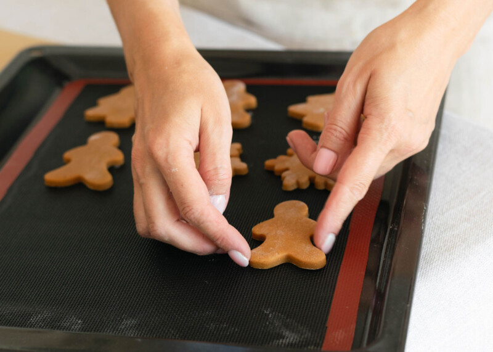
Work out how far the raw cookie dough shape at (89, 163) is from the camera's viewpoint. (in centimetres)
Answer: 63.8 centimetres or so.
